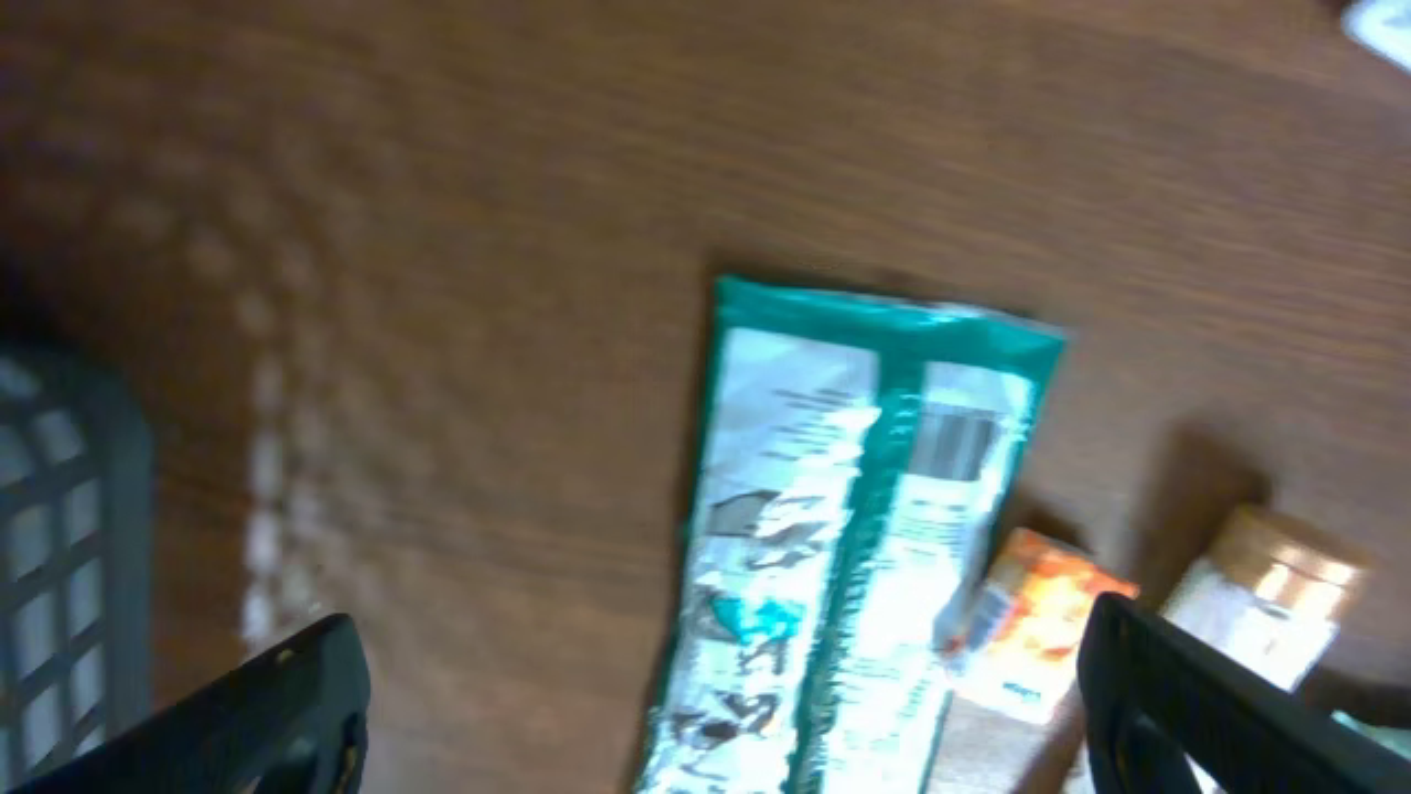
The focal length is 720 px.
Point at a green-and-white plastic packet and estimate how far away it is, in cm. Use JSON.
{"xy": [874, 395], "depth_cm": 28.1}
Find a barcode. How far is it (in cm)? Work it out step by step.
Location: (957, 431)
Edges: (947, 480), (961, 409)
Span in pixels = sqrt((961 - 947)^2 + (480 - 409)^2) = 72 px
Actual span ≈ 3.0 cm
Depth = focal length * actual span / span in pixels = 720 * 3.0 / 72 = 30.0 cm
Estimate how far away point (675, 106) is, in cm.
27.3
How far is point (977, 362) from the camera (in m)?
0.284
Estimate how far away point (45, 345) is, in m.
0.290
